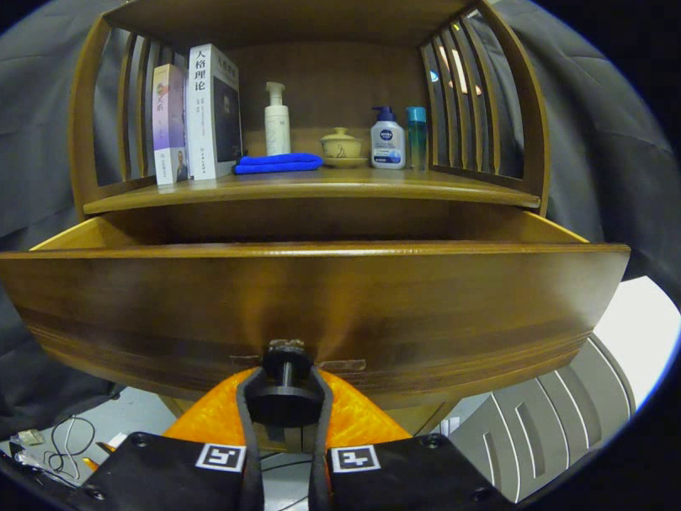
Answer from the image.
How far would I have to move to get from the white pump bottle located at column 276, row 120 to the small lidded cup located at column 342, row 146 in a straight line? A rough figure will do. Write numbers in words.
thirteen centimetres

Give me the range from the camera to the small lidded cup located at column 342, row 146. A rough figure will do. Write numbers in words.
forty-three centimetres

Is the surface at column 180, row 358 further away from the camera than the white pump bottle located at column 276, row 120?
nope

What distance separates the lotion bottle located at column 387, row 140 from the camera? A rough figure will do. Write numbers in words.
forty-five centimetres

How far does the camera sit from the round dark knob located at column 286, row 395? A rough figure will do. Write numbers in words.
eleven centimetres

Can you tell if the folded blue cloth located at column 279, row 163 is more than 21 centimetres away from the camera?
yep

Determine whether the surface at column 63, row 289 is positioned at a distance of less than 8 centimetres from the camera.
nope

Which one's further back, the countertop located at column 304, row 191 or the surface at column 146, row 232?
the surface at column 146, row 232

